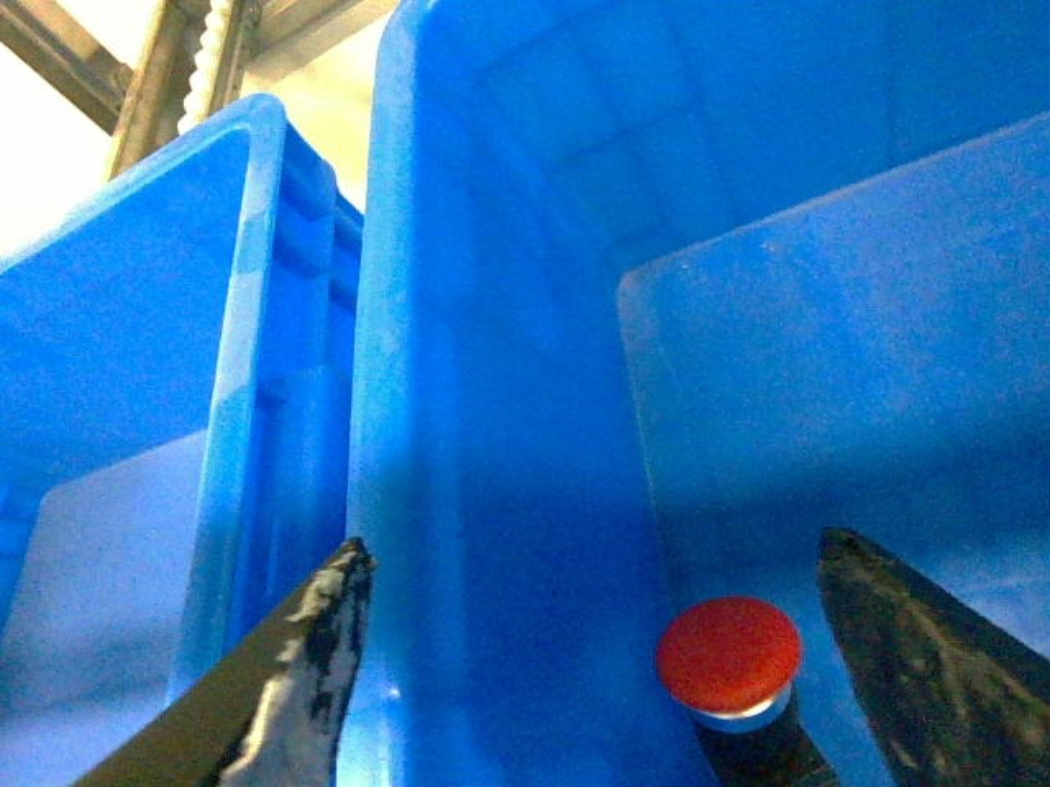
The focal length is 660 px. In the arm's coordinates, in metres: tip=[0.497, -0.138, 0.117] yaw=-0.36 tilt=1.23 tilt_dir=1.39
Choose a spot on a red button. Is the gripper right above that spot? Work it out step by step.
Red button: pixel (730, 658)
Where the gripper would land: (690, 640)
Offset right in the picture ≈ 0.007 m
Offset up in the picture ≈ -0.005 m
Picture right, in the arm's axes = (cos(yaw), sin(yaw)) = (cos(-0.36), sin(-0.36)) = (0.936, -0.352)
Picture up, in the arm's axes = (-sin(yaw), cos(yaw)) = (0.352, 0.936)
Move = offset right * picture right + offset up * picture up = 0.007 * (0.936, -0.352) + (-0.005) * (0.352, 0.936) = (0.005, -0.007) m
New position = tip + move = (0.497, -0.138) + (0.005, -0.007) = (0.502, -0.145) m
Length of the move = sqrt(0.005^2 + (-0.007)^2) = 0.009 m
Lined up (within 0.02 m)? 0.009 < 0.02, so yes
